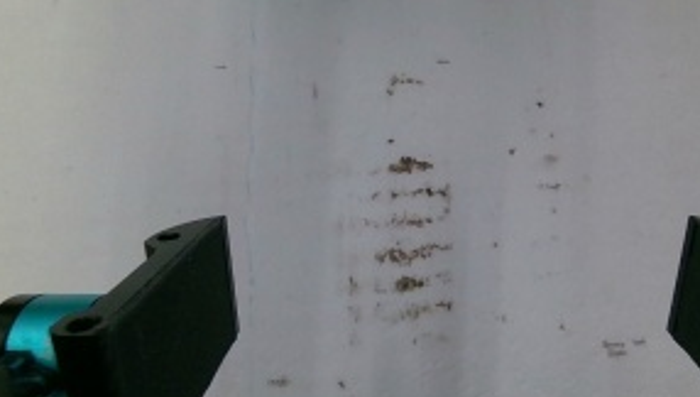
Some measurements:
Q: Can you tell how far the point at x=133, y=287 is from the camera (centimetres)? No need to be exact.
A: 8 cm
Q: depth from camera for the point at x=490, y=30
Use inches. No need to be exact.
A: 8 in
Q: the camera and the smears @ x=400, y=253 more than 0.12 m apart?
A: yes
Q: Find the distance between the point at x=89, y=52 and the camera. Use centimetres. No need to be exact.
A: 23 cm
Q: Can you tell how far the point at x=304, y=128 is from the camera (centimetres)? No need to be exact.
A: 21 cm
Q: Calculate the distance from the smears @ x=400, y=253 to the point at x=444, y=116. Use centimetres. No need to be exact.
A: 6 cm
